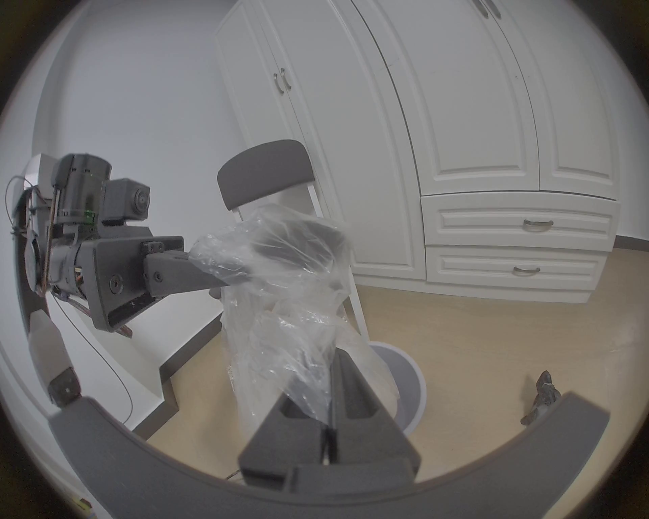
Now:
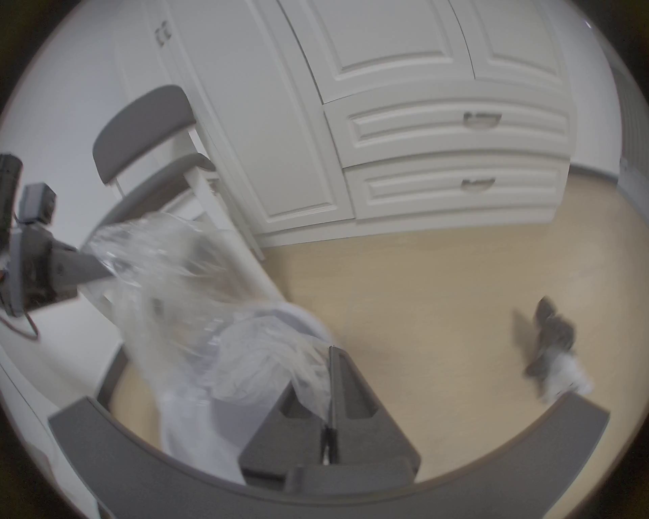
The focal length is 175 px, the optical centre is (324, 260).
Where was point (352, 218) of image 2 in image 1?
[423, 279]
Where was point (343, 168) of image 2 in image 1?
[425, 244]
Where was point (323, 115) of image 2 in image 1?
[419, 204]
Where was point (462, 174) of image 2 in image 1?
[515, 262]
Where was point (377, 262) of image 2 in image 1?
[436, 319]
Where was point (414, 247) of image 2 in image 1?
[466, 312]
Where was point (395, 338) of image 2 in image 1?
[437, 377]
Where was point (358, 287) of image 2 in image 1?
[418, 336]
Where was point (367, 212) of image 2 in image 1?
[436, 277]
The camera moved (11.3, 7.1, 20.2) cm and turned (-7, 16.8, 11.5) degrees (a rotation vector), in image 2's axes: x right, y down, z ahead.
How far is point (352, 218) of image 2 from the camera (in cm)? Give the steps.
Match in image 1: (423, 279)
Lens distortion: too large to triangulate
Depth by eye ≈ 60.1 cm
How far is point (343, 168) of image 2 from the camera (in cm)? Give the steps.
Match in image 1: (425, 244)
Lens distortion: too large to triangulate
Depth by eye ≈ 47.5 cm
